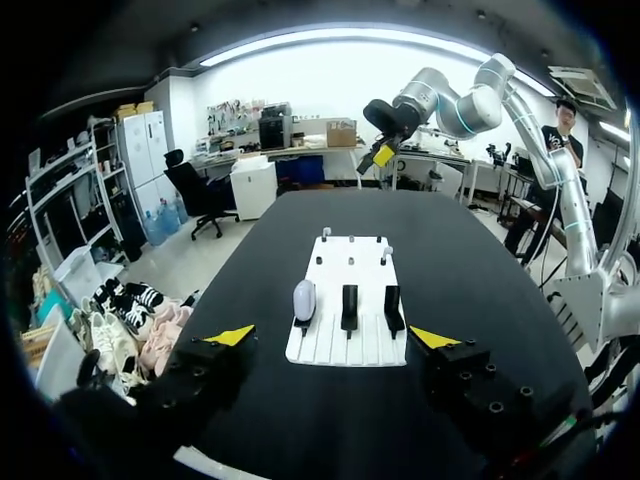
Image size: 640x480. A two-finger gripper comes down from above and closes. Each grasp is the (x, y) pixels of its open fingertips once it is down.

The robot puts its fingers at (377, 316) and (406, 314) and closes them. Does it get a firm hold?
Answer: Yes

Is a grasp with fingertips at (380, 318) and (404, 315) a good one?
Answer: Yes

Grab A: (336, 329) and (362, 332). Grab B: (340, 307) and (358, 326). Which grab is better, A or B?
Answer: A

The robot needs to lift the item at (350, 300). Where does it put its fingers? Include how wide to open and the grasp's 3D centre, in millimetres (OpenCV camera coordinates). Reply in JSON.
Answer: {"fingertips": [[334, 316], [364, 317]], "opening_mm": 42, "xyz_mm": [20, 90, 281]}

